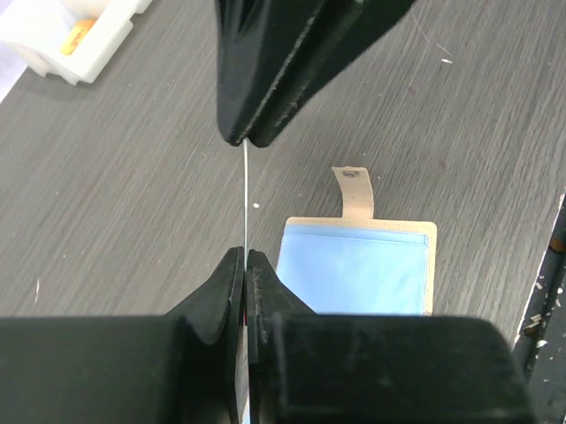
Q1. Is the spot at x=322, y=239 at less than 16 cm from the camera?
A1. no

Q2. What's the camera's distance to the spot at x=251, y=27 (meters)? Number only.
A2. 0.113

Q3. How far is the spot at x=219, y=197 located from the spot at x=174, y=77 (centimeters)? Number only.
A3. 18.3

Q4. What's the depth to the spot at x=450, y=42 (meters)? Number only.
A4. 0.313

